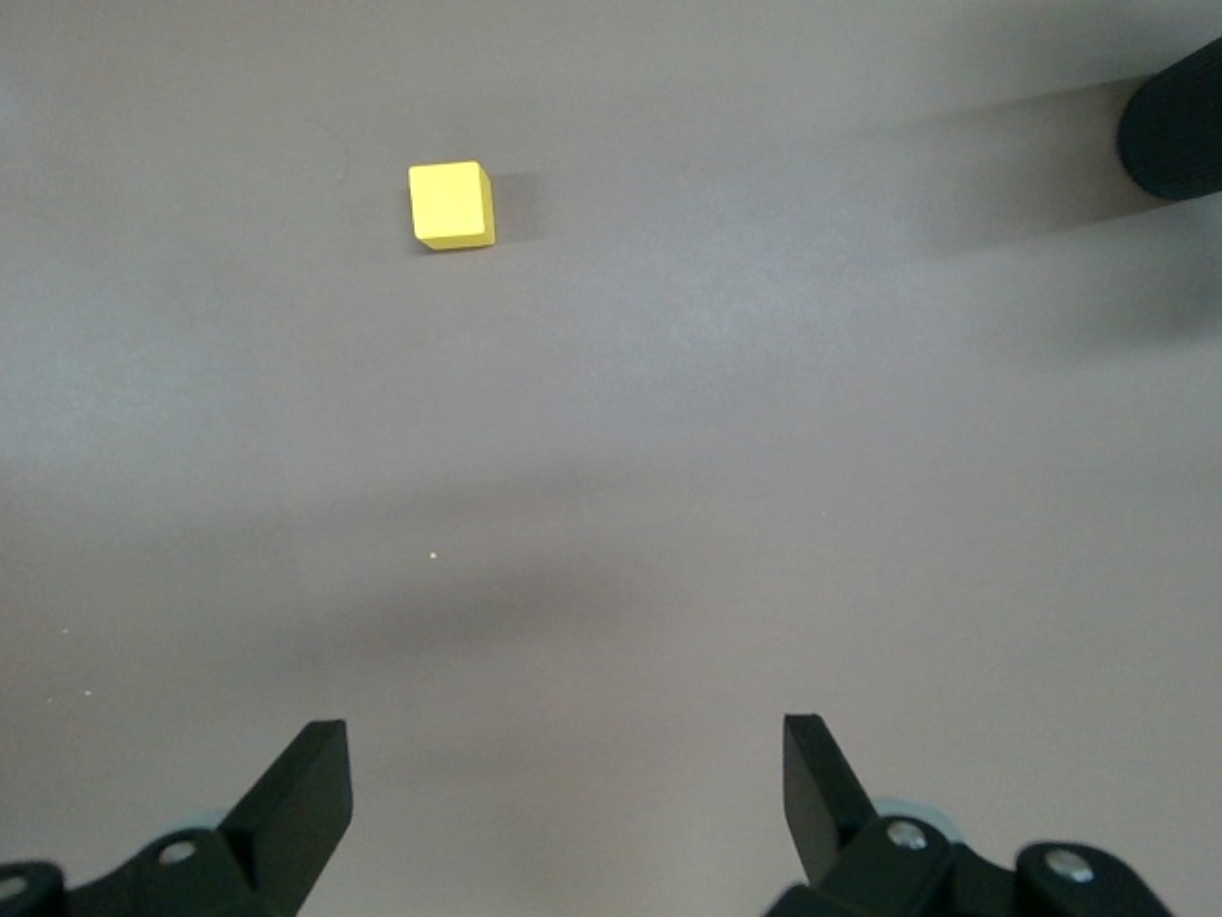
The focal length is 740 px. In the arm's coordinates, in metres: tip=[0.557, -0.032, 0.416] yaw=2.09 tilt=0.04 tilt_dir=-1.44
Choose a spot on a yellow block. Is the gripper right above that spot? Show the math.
Yellow block: pixel (451, 191)
Spot straight below the gripper: (617, 483)
Offset right in the image ≈ -0.110 m
Offset up in the image ≈ 0.210 m
Image right, in the arm's axes = (cos(yaw), sin(yaw)) = (cos(2.09), sin(2.09)) = (-0.496, 0.868)
Image up, in the arm's axes = (-sin(yaw), cos(yaw)) = (-0.868, -0.496)
Move = offset right × image right + offset up × image up = -0.110 × (-0.496, 0.868) + 0.210 × (-0.868, -0.496) = (-0.128, -0.200) m
Target = tip + move = (0.557, -0.032) + (-0.128, -0.200) = (0.429, -0.232) m
Length of the move = √((-0.128)² + (-0.200)²) = 0.237 m
Lined up (within 0.02 m)? 0.237 ≥ 0.02, so no
